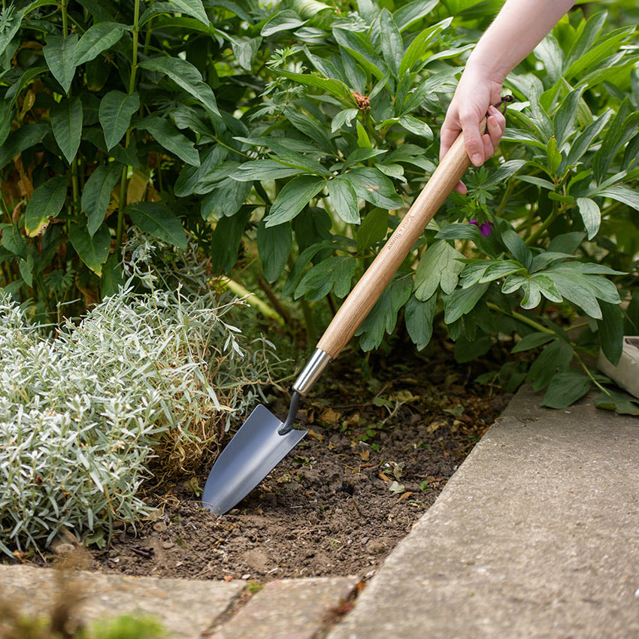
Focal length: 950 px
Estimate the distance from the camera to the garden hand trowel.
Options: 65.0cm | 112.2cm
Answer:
112.2cm
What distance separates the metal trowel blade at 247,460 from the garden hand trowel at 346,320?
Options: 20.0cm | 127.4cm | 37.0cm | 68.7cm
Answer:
20.0cm
